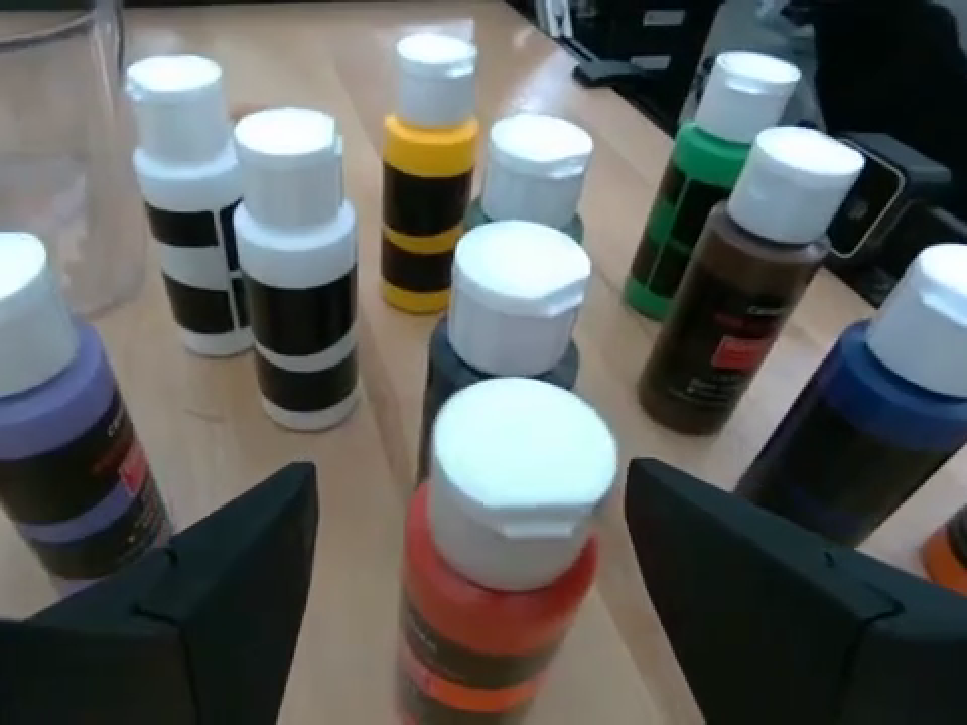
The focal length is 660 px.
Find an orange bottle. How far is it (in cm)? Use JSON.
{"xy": [498, 550], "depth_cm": 9.5}
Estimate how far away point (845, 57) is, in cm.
60.7
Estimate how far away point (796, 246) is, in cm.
17.8
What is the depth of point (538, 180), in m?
0.164
